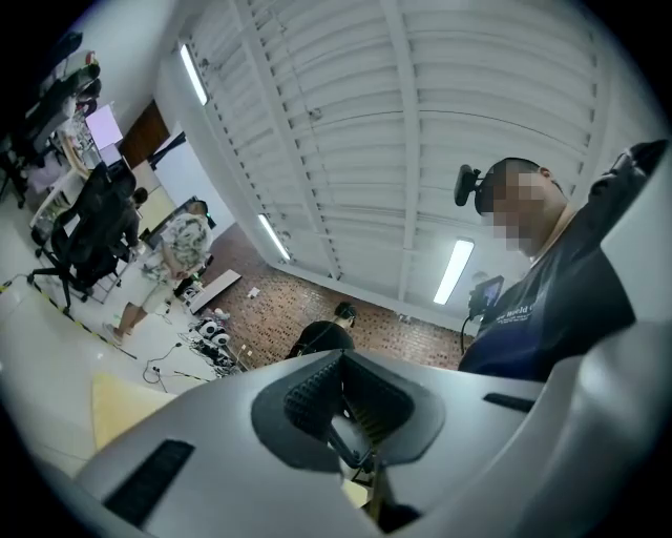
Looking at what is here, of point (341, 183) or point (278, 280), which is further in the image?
point (278, 280)

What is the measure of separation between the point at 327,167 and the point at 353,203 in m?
0.61

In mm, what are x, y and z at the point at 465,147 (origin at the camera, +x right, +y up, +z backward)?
(1162, 1139, -1015)

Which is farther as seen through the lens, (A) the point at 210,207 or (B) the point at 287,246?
(A) the point at 210,207

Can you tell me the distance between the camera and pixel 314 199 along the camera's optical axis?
7.970 feet

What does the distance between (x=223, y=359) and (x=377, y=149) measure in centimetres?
387.1

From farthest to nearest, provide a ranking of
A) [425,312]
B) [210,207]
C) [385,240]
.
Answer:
1. [210,207]
2. [425,312]
3. [385,240]

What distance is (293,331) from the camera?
309.2 cm

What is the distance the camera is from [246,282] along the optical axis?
14.409 feet

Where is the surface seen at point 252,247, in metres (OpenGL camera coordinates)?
(-3.354, 0.883, -5.606)

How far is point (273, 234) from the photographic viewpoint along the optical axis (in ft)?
10.23

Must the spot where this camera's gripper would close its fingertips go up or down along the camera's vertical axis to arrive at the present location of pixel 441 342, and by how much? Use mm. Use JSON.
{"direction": "down", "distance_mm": 1184}

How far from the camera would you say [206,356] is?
1.96 m

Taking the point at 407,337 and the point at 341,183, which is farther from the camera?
the point at 407,337

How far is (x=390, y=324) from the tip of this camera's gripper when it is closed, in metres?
2.99

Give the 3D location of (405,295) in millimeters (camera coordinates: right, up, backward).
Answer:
(1333, -515, -3065)

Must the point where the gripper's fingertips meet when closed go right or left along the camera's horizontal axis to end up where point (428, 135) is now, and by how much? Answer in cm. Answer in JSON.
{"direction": "right", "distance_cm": 83.0}

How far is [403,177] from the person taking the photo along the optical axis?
1.55 m

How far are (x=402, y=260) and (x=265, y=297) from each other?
338.4cm

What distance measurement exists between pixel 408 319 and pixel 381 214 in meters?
1.96

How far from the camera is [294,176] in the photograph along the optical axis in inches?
79.57

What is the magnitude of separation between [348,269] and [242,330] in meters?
2.92

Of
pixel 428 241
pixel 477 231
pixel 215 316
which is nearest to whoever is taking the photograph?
pixel 477 231

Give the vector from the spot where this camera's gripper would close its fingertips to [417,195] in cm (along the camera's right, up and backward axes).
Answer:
(79.8, 83.2, -136.5)

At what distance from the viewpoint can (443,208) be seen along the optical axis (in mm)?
1579

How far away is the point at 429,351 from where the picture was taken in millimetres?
2294

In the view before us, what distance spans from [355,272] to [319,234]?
1222 mm
